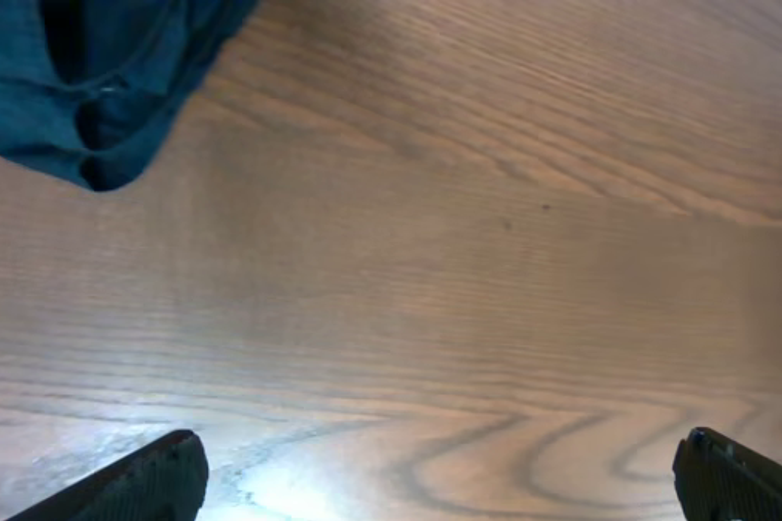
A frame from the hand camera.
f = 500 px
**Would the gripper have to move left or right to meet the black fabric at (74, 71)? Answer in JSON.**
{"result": "left"}

